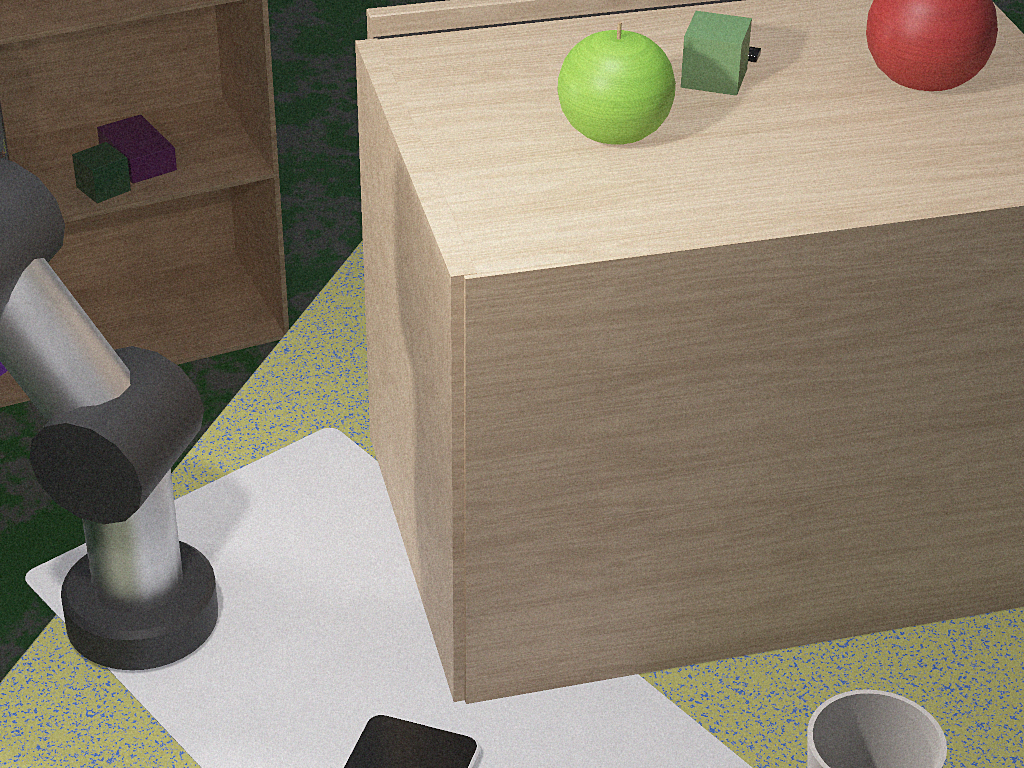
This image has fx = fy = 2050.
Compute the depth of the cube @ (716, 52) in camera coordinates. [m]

1.25 m

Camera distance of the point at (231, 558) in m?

1.41 m

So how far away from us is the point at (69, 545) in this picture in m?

2.72 m

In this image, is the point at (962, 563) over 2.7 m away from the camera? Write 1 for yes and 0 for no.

0

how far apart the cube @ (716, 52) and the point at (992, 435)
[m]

0.29 m

